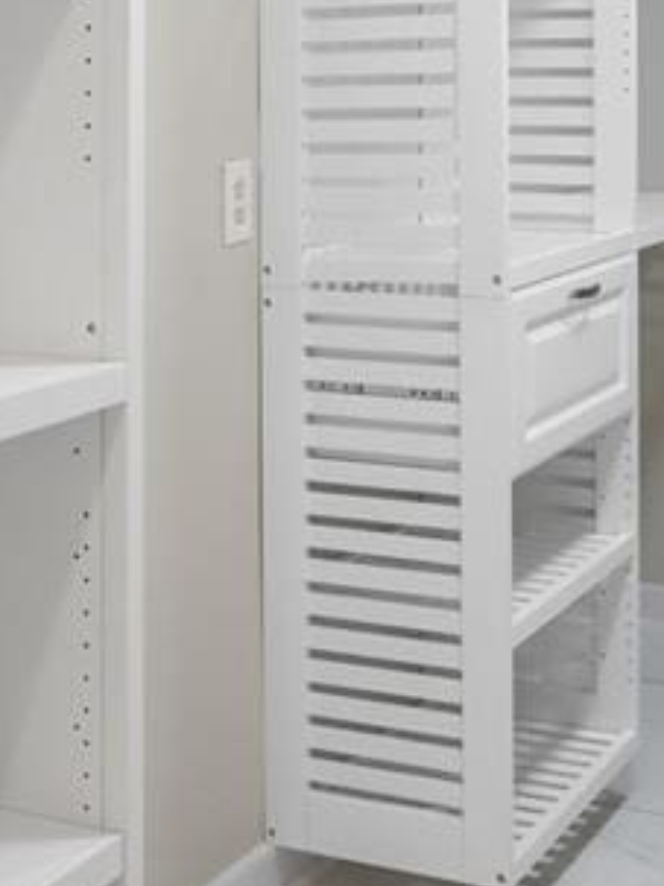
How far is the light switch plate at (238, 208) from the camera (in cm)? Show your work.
Edges: (238, 159), (238, 245)
True span ≈ 13.1 cm
Span in the image = 245 - 159 = 86 px
Focal length ≈ 1780 px
Depth = focal length × true span / span in the image = 1780 × 13.1 / 86 = 271.1 cm
